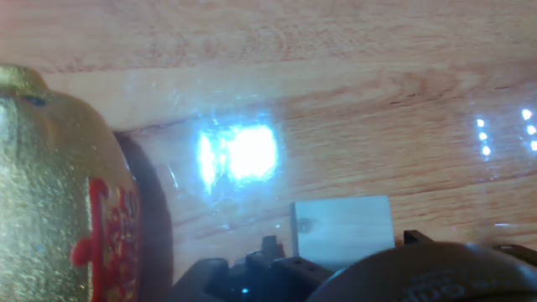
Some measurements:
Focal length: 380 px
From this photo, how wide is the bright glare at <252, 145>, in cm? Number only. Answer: 3.1
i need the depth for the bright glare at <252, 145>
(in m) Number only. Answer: 0.252
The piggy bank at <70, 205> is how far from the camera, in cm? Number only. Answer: 15.0
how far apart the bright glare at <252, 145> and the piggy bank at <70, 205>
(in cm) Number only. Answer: 12.5
